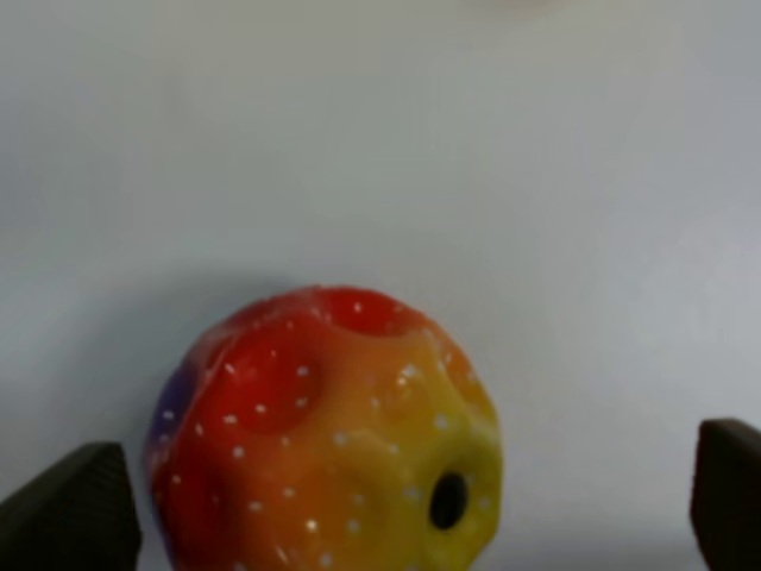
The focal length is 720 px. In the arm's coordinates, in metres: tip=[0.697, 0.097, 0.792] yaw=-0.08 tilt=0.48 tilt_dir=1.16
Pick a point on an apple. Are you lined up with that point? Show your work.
Apple: at (327, 433)
Going straight down, the gripper lands at: (407, 465)
Error right in the picture ≈ -0.015 m
Error up in the picture ≈ 0.010 m
Picture right, in the arm's axes = (cos(yaw), sin(yaw)) = (cos(-0.08), sin(-0.08)) = (0.997, -0.080)
Picture up, in the arm's axes = (-sin(yaw), cos(yaw)) = (0.080, 0.997)
Move = error right × picture right + error up × picture up = -0.015 × (0.997, -0.080) + 0.010 × (0.080, 0.997) = (-0.014, 0.011) m
New position = tip + move = (0.697, 0.097) + (-0.014, 0.011) = (0.683, 0.108) m
Length of the move = √((-0.014)² + 0.011²) = 0.018 m
Lined up (within 0.02 m)? 0.018 < 0.02, so yes
